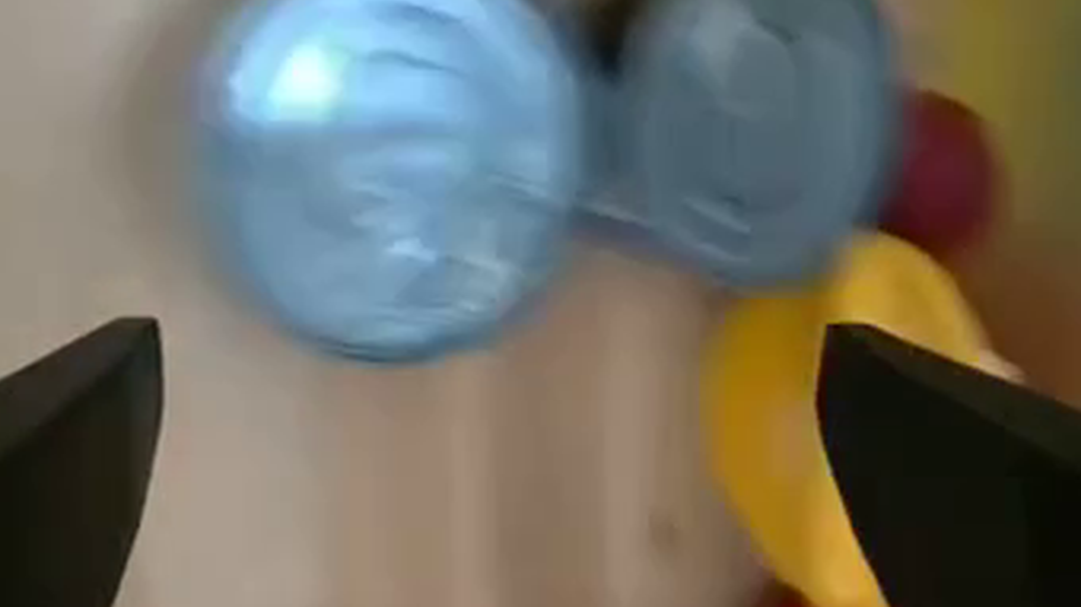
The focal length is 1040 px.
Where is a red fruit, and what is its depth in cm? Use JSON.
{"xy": [942, 189], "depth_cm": 26.6}
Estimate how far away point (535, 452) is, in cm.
26.7
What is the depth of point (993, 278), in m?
0.32
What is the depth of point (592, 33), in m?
0.25
